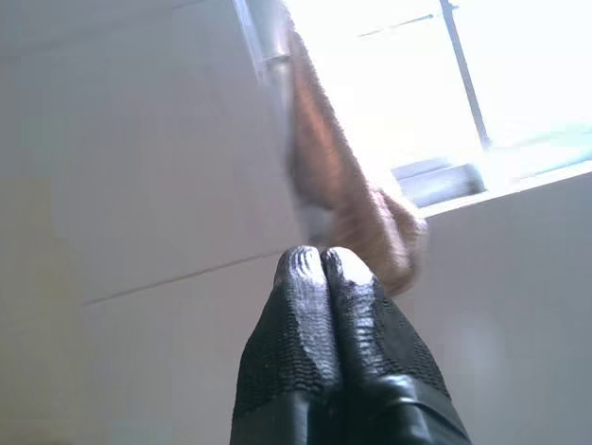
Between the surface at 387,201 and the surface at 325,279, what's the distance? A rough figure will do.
~25 centimeters
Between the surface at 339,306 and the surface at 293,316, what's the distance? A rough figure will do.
~1 centimeter
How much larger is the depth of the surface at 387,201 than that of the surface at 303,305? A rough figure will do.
~25 centimeters
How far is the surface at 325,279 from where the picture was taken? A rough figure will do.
~8 centimeters
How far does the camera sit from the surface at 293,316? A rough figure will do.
~6 centimeters
